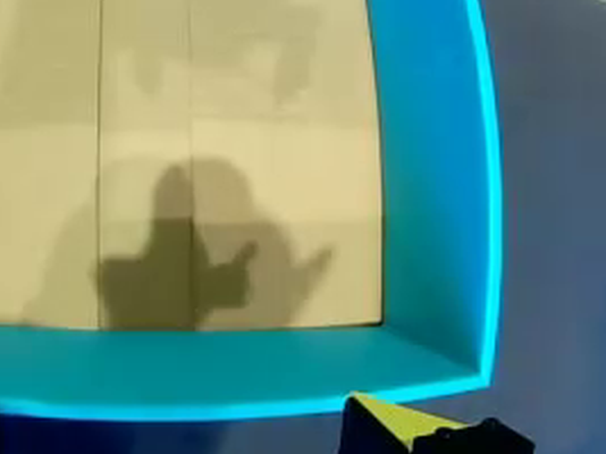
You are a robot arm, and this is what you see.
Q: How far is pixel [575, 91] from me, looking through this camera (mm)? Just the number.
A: 440
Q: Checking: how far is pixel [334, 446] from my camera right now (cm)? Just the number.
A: 36.9
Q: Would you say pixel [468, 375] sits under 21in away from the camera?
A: Yes.
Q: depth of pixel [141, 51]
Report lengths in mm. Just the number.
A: 319
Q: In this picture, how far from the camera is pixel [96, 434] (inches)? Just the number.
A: 12.5
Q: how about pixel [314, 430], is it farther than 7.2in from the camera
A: Yes.
